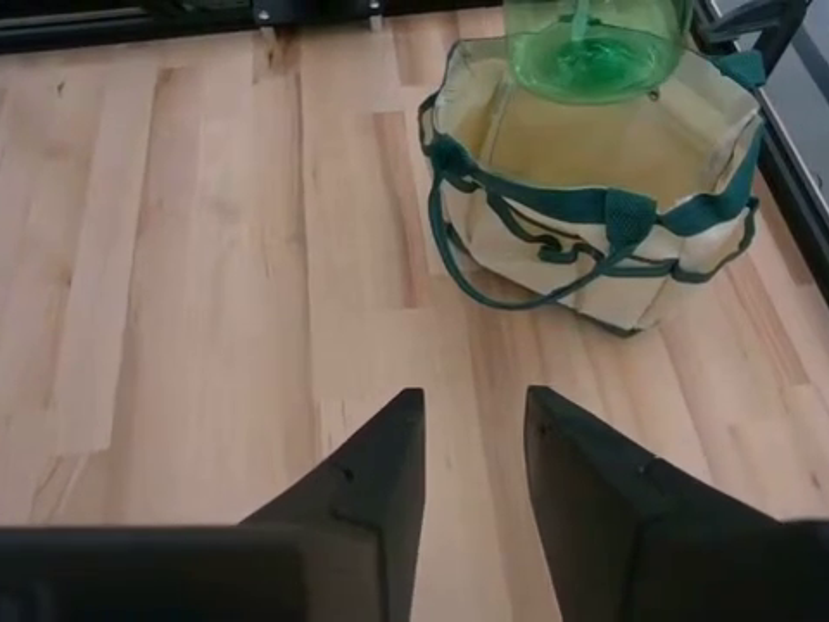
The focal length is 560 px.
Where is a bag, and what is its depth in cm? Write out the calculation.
Position in the image: (593, 201)
Edges: (433, 178), (751, 196)
Size in pixels = sqrt((751 - 433)**2 + (196 - 178)**2) = 319 px
Physical size ~ 16.8 cm
Distance = focal length * physical size / size in pixels = 560 * 16.8 / 319 = 29.5 cm
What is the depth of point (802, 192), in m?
0.448
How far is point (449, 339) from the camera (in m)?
0.410
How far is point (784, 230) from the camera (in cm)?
45.1
